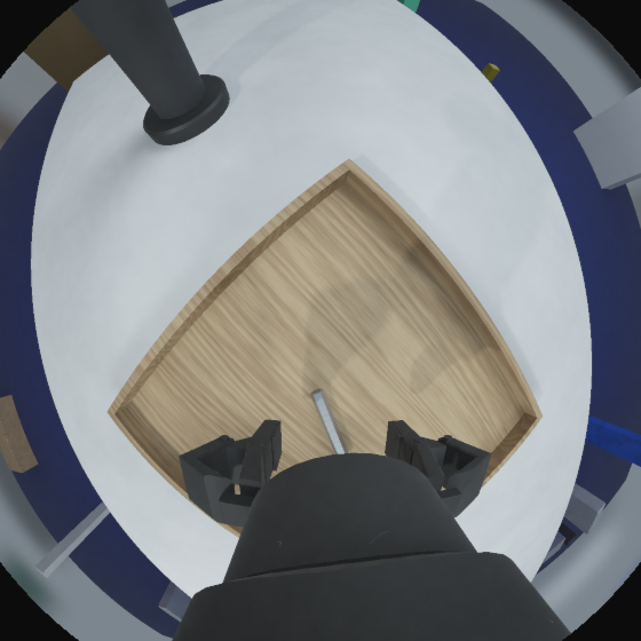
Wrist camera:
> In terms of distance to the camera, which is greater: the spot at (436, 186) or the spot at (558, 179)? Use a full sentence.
Between the spot at (436, 186) and the spot at (558, 179), the greater distance from the camera belongs to the spot at (558, 179).
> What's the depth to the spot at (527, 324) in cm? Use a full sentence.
From the viewpoint of this photo, the spot at (527, 324) is 17.9 centimetres away.
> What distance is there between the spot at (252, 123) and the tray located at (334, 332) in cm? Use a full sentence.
Measured in 3D, the distance from the spot at (252, 123) to the tray located at (334, 332) is 19.6 centimetres.
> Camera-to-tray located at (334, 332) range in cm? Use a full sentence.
In this image, the depth of the tray located at (334, 332) is roughly 17.1 centimetres.
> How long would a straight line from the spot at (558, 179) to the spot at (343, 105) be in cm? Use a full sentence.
Measured point to point, the spot at (558, 179) and the spot at (343, 105) are 206.7 centimetres apart.
